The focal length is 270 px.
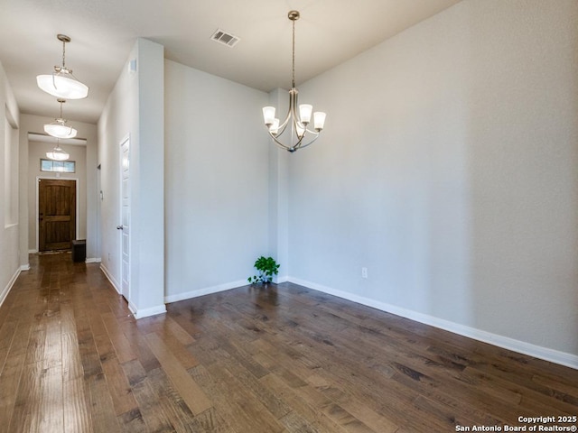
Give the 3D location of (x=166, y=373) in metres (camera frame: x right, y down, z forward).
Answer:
(-0.93, 1.20, 2.08)

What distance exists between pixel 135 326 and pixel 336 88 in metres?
3.88

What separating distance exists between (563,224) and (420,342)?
1522 millimetres

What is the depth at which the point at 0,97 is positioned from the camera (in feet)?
11.8

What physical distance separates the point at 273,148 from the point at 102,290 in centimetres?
348

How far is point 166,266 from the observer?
363cm

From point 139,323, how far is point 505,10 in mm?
4668

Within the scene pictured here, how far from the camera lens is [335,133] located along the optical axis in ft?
12.6

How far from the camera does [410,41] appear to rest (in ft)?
9.90

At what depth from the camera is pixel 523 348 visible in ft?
7.72

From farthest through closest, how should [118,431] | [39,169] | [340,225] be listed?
[39,169] → [340,225] → [118,431]

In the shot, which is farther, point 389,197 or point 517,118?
point 389,197

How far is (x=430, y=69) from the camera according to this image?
2877 millimetres

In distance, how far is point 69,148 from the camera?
7.75 meters

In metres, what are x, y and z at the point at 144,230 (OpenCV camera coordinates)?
(-1.68, 0.16, 3.17)

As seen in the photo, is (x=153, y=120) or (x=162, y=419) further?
(x=153, y=120)

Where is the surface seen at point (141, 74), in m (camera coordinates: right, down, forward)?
(-1.68, -1.62, 3.10)

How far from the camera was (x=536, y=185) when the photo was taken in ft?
7.47

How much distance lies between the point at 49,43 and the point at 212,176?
7.71 feet

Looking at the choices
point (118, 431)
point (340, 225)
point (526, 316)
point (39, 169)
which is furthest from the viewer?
point (39, 169)

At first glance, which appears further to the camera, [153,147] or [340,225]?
[340,225]

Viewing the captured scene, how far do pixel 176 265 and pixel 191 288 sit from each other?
406 mm

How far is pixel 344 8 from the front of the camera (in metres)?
2.67
